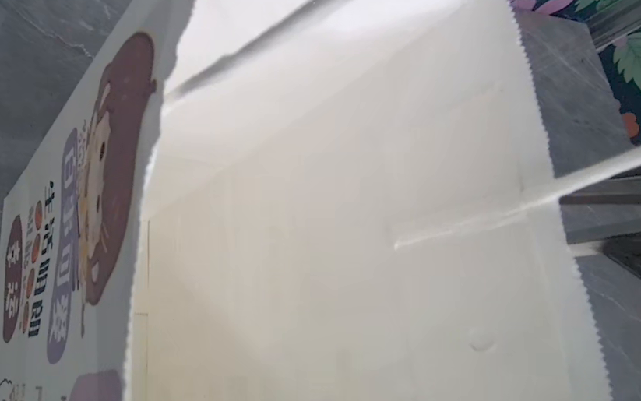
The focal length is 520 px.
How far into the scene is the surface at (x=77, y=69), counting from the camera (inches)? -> 15.1 inches.
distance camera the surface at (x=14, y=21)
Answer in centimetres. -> 36.2 centimetres.
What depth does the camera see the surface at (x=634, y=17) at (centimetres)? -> 87.2 centimetres.
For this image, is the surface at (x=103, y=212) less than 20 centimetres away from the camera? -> Yes.
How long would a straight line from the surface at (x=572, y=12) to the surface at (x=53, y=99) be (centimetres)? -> 74.7 centimetres.
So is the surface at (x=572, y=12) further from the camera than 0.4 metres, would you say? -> Yes.
